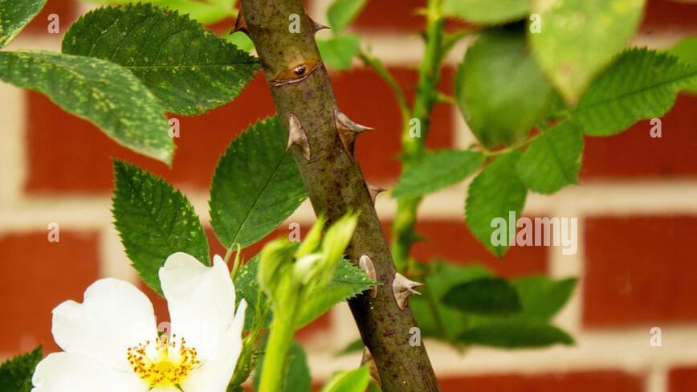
Question: What distance is the white rose flower at (x=142, y=355) from the camera at? I need it in m. A rough figure will do. Leave out the unit.
Answer: 0.39

Question: Camera-to-flower center at (x=163, y=360) range? I need it in m. A rough figure will do. Leave out the unit.
Answer: 0.38

Question: How far does the point at (x=559, y=127) sit from the flower center at (x=163, y=360)? I need it in m. A rough figure will do. Leave out the unit.
Answer: 0.14

Question: In this picture, how far from the camera is the point at (x=559, y=127)? I need it in m. A rough figure will do. Leave out the unit.
Answer: 0.44

Question: Say the depth of the point at (x=270, y=10). I need it in m. A rough figure will do. Leave out the unit.
Answer: 0.36

